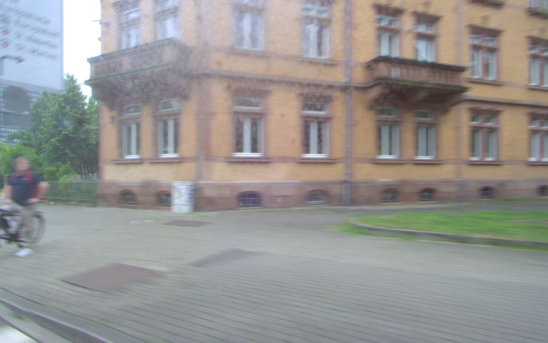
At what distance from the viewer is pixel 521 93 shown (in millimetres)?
16447

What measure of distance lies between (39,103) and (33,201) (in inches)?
1595

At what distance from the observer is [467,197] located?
15078 mm

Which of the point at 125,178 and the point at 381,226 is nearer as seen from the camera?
the point at 381,226

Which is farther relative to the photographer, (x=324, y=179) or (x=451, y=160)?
(x=451, y=160)

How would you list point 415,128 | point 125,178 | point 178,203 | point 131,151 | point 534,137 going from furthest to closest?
1. point 534,137
2. point 131,151
3. point 415,128
4. point 125,178
5. point 178,203

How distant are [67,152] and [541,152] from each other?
40019 millimetres

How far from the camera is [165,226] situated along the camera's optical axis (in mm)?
8591

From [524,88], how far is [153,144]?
58.7 feet

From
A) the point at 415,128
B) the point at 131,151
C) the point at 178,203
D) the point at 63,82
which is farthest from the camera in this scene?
the point at 131,151

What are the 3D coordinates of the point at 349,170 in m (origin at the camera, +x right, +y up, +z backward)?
(2.99, 0.03, -12.93)

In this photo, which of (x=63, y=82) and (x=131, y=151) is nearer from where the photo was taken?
(x=63, y=82)

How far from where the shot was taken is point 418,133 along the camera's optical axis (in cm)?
1654

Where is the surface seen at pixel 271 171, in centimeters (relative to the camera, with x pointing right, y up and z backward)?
(-9, -1, -1197)

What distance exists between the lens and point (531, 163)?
54.1 ft

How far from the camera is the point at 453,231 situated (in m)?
6.75

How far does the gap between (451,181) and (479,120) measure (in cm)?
365

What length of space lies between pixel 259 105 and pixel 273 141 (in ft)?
4.56

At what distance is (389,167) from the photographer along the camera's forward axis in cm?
1354

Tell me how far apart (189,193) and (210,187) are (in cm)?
72

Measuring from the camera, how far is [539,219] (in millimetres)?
8630

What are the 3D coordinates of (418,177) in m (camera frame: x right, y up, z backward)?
(6.15, -0.24, -14.03)

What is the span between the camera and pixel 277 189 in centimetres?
1196
